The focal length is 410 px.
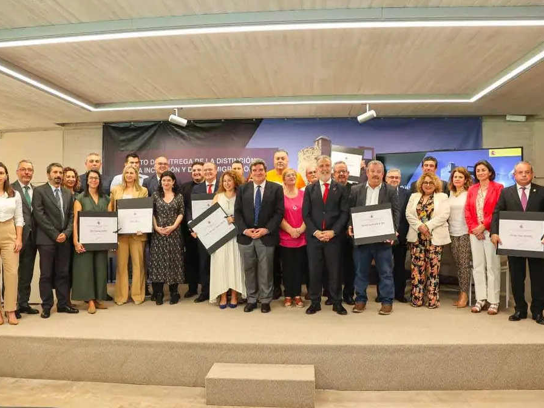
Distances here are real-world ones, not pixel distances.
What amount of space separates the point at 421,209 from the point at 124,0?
3365mm

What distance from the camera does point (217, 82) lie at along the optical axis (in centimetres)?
505

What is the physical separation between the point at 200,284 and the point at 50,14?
10.5ft

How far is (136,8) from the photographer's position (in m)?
3.28

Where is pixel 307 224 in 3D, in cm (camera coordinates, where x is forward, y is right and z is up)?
(406, 35, -20)

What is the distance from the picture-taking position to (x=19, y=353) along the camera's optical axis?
3.53 m

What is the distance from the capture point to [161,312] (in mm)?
4223

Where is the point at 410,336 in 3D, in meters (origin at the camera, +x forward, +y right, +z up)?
(3.38, 1.14, -1.09)

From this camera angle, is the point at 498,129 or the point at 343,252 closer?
the point at 343,252

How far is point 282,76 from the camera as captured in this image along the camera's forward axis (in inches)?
190

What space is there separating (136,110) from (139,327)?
3648 mm

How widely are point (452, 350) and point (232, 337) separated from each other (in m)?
1.75

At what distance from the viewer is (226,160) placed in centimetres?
701

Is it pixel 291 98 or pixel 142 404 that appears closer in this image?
pixel 142 404

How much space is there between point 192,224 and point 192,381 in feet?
5.31

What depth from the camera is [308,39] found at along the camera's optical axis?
380 centimetres

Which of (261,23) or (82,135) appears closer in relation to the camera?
(261,23)

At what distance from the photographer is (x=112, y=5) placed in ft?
10.6

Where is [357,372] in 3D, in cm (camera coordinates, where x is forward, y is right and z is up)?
(323, 67, -132)

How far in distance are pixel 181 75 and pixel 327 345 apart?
11.0ft

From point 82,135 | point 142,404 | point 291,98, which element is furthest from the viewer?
point 82,135

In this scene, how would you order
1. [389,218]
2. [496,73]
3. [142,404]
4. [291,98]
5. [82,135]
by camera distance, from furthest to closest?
1. [82,135]
2. [291,98]
3. [496,73]
4. [389,218]
5. [142,404]

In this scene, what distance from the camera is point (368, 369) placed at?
3225 mm
